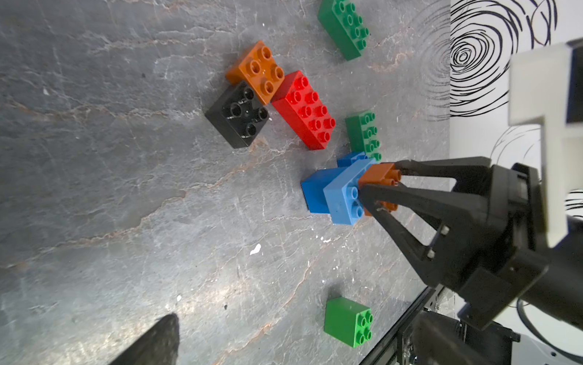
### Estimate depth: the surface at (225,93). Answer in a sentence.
From the lens, the surface at (225,93) is about 17.6 centimeters away.

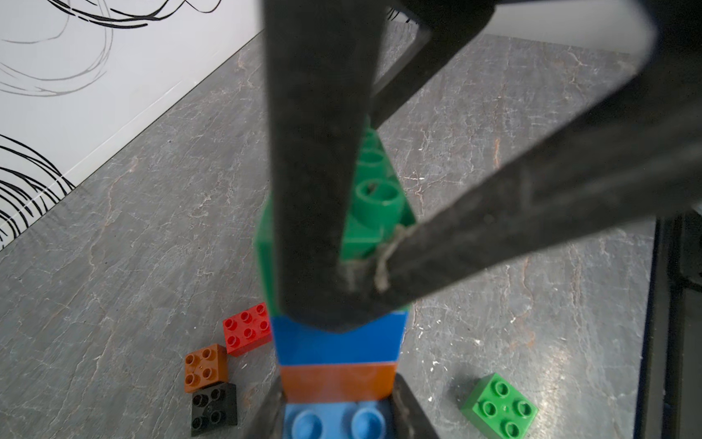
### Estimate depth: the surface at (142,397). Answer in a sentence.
From the lens, the surface at (142,397) is about 25.3 centimeters away.

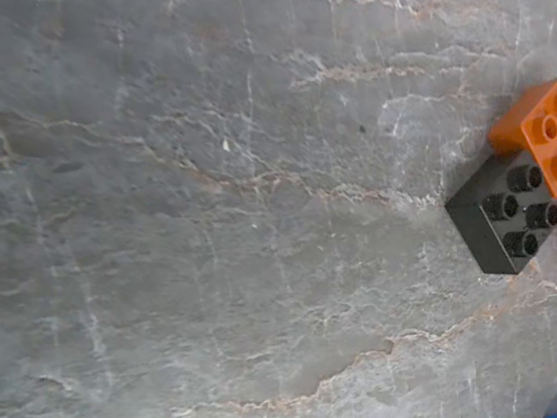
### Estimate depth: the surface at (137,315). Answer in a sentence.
From the lens, the surface at (137,315) is about 15.6 centimeters away.

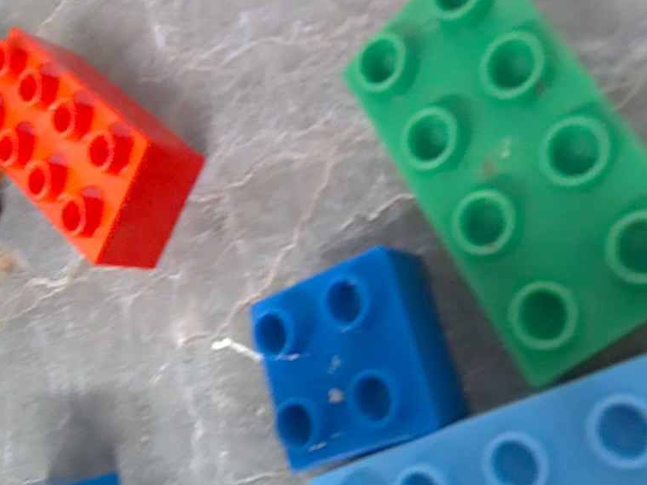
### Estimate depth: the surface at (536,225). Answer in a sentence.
From the lens, the surface at (536,225) is about 8.8 centimeters away.

